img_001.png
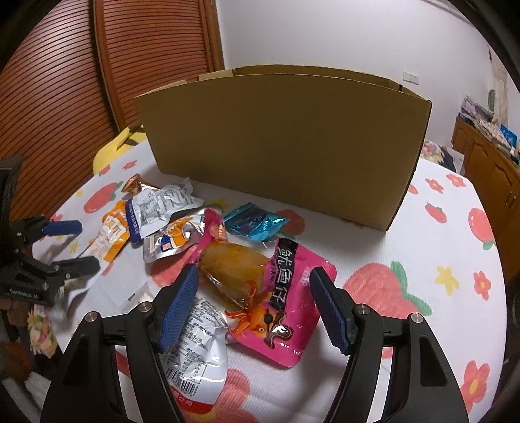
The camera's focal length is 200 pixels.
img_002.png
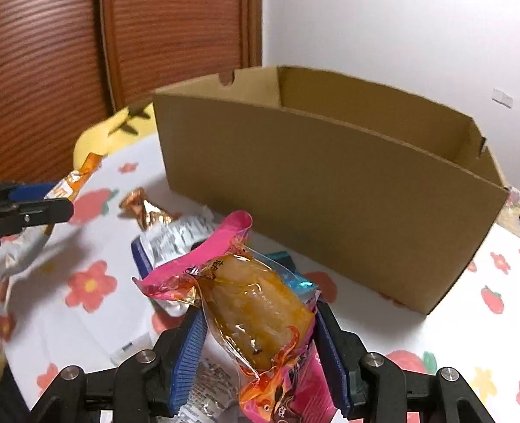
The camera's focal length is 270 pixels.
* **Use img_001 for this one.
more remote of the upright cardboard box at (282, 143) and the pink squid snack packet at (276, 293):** the upright cardboard box
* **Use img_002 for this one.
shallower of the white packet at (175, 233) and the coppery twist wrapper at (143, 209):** the white packet
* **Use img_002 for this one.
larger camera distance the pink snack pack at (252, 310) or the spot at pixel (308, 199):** the spot at pixel (308, 199)
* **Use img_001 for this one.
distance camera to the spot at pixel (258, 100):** 131 millimetres
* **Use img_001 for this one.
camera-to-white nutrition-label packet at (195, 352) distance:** 87 millimetres
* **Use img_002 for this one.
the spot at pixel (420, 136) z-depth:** 300 millimetres
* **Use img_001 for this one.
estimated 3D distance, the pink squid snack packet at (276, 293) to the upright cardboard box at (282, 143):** 109 millimetres
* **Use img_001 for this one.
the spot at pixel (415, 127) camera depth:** 87 millimetres
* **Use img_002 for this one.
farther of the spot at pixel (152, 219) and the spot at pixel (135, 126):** the spot at pixel (135, 126)
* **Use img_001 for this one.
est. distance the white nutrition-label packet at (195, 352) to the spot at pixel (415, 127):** 187 millimetres
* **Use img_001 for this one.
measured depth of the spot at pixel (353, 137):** 118 millimetres
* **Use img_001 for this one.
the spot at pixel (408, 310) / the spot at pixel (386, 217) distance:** 80 millimetres
